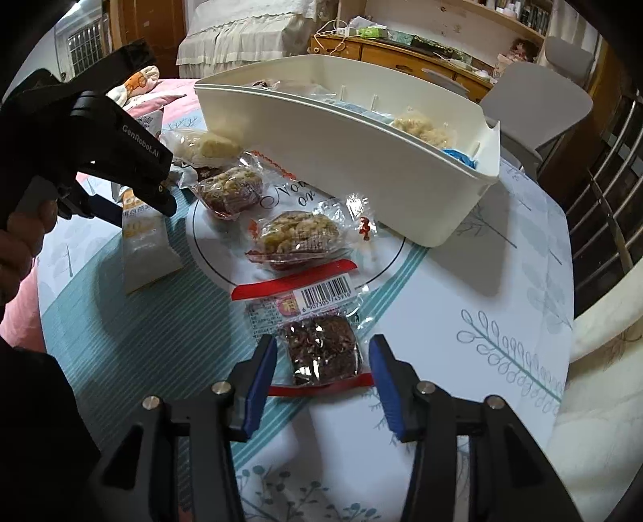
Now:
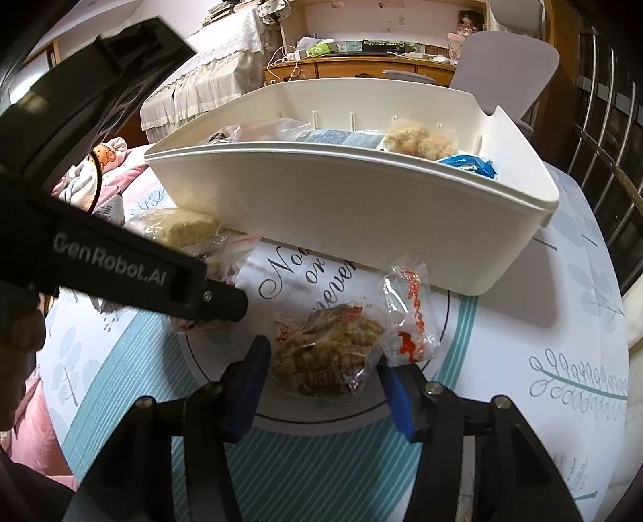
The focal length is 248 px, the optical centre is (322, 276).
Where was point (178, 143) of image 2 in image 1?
[226, 81]
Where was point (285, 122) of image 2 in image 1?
[316, 88]
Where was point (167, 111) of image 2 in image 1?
[206, 52]
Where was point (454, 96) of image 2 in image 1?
[466, 105]
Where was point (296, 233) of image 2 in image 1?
[300, 167]
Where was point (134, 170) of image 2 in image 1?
[162, 99]
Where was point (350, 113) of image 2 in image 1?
[373, 95]
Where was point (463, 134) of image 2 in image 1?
[464, 137]
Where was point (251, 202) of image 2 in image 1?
[273, 137]
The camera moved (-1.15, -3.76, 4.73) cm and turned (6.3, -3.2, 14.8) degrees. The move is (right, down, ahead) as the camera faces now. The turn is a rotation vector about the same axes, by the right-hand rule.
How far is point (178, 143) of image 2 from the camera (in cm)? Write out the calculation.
Match in image 1: (226, 81)
Lens distortion: too large to triangulate
Estimated depth ≈ 19.9 cm
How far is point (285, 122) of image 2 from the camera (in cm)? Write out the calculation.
Match in image 1: (316, 88)
Lens distortion: too large to triangulate
Estimated depth ≈ 21.5 cm
